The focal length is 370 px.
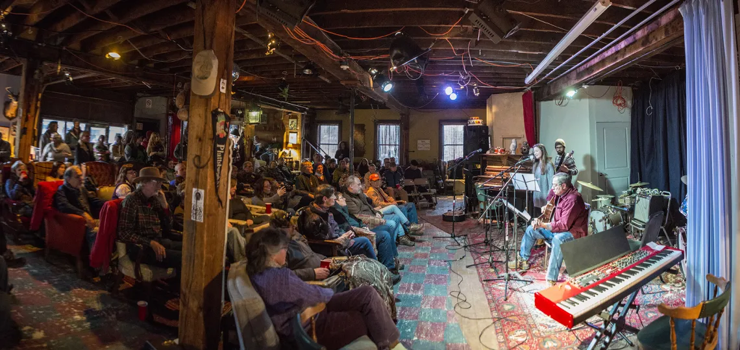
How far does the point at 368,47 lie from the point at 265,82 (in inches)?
176

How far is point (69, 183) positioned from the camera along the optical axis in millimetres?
4262

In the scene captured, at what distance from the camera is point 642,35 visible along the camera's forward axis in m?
4.46

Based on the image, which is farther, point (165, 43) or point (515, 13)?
point (165, 43)

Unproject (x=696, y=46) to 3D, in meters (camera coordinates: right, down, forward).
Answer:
(2.53, -1.00, 2.84)

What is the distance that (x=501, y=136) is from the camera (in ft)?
31.5

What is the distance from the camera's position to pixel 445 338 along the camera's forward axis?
3.03 meters

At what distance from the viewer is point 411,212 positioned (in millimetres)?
7027

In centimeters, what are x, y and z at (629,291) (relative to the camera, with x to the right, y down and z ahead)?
(173, 78, 245)

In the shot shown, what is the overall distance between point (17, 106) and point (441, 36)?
8512 mm

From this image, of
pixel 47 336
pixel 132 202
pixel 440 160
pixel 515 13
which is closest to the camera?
pixel 47 336

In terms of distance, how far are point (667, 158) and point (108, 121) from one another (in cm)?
1485

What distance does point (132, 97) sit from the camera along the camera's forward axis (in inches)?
477

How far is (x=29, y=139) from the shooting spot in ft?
20.8

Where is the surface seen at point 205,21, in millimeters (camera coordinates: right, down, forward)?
(-1194, -1117, 2660)

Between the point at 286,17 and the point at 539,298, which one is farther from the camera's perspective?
the point at 286,17

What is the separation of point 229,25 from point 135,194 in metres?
1.92

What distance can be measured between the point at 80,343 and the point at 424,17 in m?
4.58

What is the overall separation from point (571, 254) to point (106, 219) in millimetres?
4038

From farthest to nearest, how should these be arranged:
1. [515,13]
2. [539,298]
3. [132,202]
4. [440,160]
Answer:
[440,160] > [515,13] > [132,202] > [539,298]

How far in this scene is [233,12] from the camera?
2.75 meters

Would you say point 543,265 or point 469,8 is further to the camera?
point 543,265

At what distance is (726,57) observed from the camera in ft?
8.45
